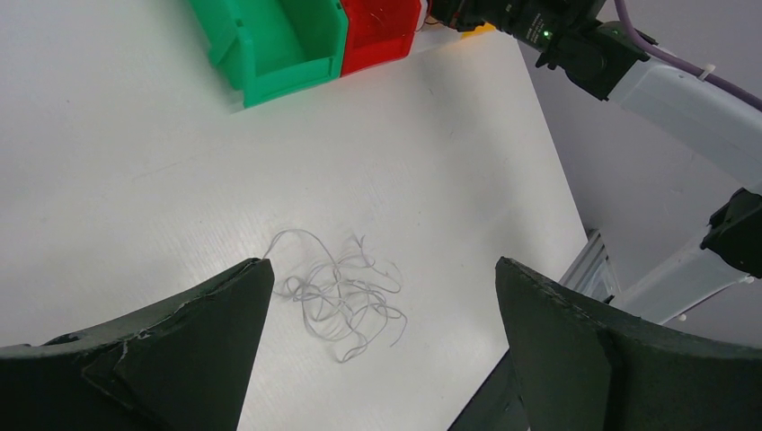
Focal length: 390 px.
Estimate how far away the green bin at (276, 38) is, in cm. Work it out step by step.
Actual size ≈ 13.1 cm
Edge pixels: (209, 53), (343, 53)
Apparent size = 343 − 209 = 134 px
Depth = focal length × actual size / apparent size = 390 × 13.1 / 134 = 38.1 cm
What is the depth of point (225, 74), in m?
0.378
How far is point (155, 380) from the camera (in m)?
0.075
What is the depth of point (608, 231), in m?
0.825
